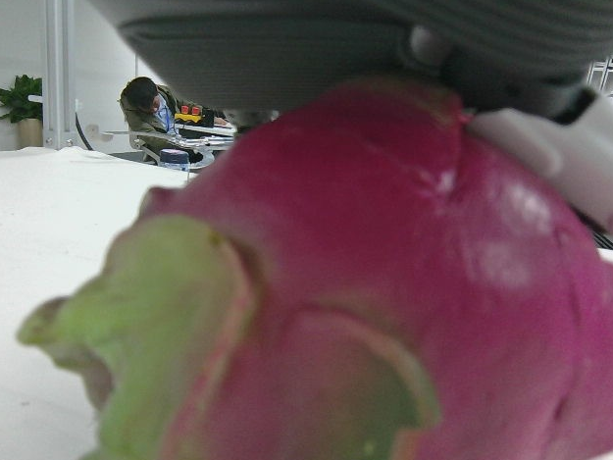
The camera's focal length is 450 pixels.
Prompt: How far is point <259, 252> from where the picture was taken (centimeters)? Answer in JSON.
Response: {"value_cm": 6.3}

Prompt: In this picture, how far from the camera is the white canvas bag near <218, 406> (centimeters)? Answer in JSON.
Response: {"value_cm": null}

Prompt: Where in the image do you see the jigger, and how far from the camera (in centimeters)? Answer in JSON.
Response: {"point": null, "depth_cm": null}

Prompt: Locate the fruit with one point. Answer in JSON.
Response: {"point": [382, 290]}

